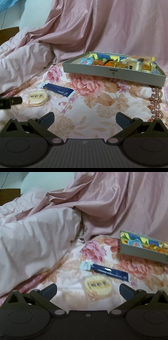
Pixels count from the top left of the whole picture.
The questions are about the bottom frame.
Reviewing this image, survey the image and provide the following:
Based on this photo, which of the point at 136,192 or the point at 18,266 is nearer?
the point at 18,266

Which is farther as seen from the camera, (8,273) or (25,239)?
(25,239)

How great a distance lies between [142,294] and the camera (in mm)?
77

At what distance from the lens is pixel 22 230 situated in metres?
0.189

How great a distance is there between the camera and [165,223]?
1.462ft

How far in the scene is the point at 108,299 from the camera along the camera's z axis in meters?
0.207

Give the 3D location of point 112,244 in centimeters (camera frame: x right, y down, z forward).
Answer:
(11.1, -4.5, 36.6)

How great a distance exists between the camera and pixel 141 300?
0.221 feet

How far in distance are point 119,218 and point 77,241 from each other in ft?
0.888

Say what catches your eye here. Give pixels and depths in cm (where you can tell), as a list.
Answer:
- clear-wrapped round yellow biscuit (98, 287)
- box (150, 254): 26.0 cm
- wooden headboard (0, 198)
- dark blue flat snack packet (109, 273): 29.5 cm
- bunched pale pink duvet (28, 244): 20.0 cm

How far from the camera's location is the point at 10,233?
16.3 centimetres

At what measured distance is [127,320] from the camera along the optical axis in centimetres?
4.5

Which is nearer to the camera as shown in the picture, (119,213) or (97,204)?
(97,204)

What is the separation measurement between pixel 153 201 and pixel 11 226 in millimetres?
740

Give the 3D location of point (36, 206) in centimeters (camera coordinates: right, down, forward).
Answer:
(-21.3, -22.3, 35.2)

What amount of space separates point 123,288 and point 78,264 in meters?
0.242

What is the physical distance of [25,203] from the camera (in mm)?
461
